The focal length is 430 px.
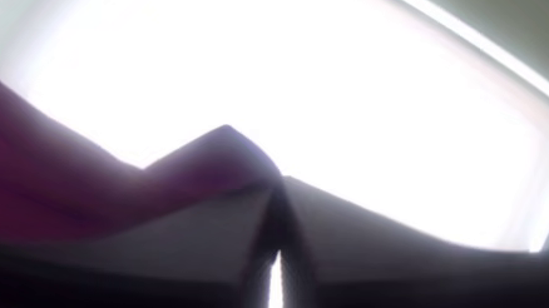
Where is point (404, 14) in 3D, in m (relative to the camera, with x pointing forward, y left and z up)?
(0.897, -0.292, 0.306)

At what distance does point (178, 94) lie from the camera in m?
0.91

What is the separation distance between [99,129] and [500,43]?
92.9 centimetres

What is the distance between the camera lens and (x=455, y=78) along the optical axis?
0.89 meters

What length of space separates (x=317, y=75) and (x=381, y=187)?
273 mm

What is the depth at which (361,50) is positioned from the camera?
89.9cm

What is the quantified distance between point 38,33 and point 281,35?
604 mm

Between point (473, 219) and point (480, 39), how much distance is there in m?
0.41

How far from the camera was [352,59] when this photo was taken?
899 millimetres

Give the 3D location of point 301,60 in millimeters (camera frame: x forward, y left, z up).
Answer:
(903, -58, 198)

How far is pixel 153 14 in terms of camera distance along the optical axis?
917mm

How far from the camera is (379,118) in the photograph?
894 millimetres

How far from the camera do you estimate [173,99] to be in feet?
2.97

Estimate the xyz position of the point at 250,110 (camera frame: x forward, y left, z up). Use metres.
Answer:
(0.900, 0.051, 0.090)

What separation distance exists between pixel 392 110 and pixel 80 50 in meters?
0.72

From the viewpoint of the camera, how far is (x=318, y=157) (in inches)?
35.13

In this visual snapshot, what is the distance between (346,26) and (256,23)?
0.20 meters

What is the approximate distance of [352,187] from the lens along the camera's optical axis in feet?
2.91
